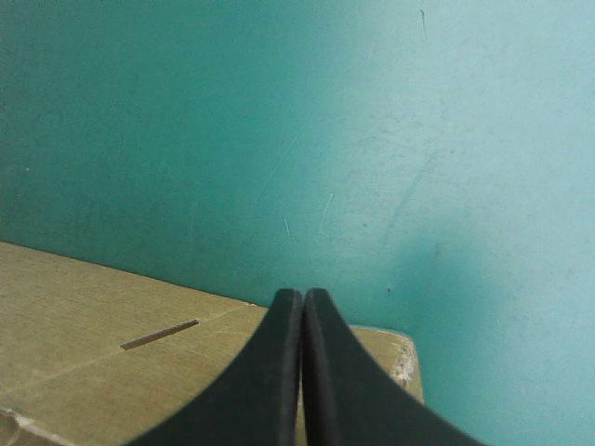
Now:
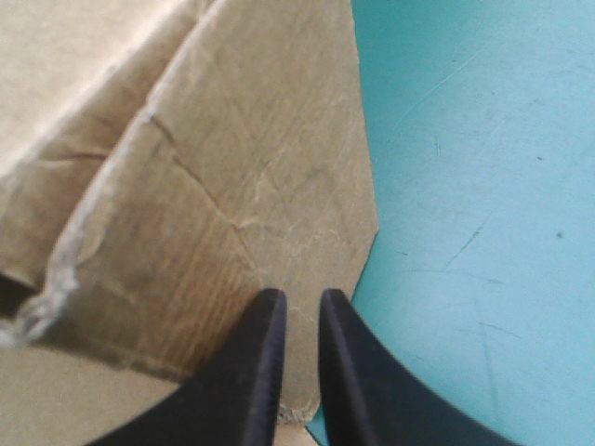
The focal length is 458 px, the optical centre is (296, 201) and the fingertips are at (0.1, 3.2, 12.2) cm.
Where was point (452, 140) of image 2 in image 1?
[296, 222]
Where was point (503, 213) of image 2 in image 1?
[346, 277]
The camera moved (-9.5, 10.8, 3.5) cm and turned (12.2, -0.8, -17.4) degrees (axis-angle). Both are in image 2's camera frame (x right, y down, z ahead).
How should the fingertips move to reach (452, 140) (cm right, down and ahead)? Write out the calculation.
In image 1: (296, 222)
Lens distortion: small
Without the rotation = (296, 222) rotated by (-12.2, 0.8, 17.4) degrees = (281, 321)
Shift in y = 321 - 140 = 181 px
Pixels from centre = 321 - 201 = 120 px
Depth = (focal length × move down - pixels from centre × move ahead) / shift = (458 × 10.8 - 120 × 3.5) / 181 = (4946.4 - 420) / 181 = 4526.4 / 181 = 25.0 cm
Right of the camera = (x - centre x) × depth / focal length = (452 - 296) × 25.0 / 458 = 8.5 cm
Down from the camera = (y - centre y) × depth / focal length = (140 - 201) × 25.0 / 458 = -3.3 cm
Offset = (right, down, depth) - fingertips = (8.5, -3.3, 25.0) - (0.1, 3.2, 12.2) = (8.4, -6.5, 12.8) cm
Between the fingers? no
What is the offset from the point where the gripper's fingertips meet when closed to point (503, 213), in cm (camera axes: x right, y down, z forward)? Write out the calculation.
In image 1: (346, 277)
Lens distortion: small
Without the rotation = (346, 277) rotated by (-12.2, 0.8, 17.4) degrees = (314, 395)
Shift in x = 314 - 503 = -189 px
Pixels from centre = 314 - 296 = 18 px
Depth = (focal length × move right - pixels from centre × move ahead) / shift = (458 × (-9.5) - 18 × 3.5) / (-189) = (-4351 - 63) / (-189) = -4414 / (-189) = 23.4 cm
Right of the camera = (x - centre x) × depth / focal length = (503 - 296) × 23.4 / 458 = 10.6 cm
Down from the camera = (y - centre y) × depth / focal length = (213 - 201) × 23.4 / 458 = 0.6 cm
Offset = (right, down, depth) - fingertips = (10.6, 0.6, 23.4) - (0.1, 3.2, 12.2) = (10.5, -2.6, 11.2) cm
Between the fingers? no
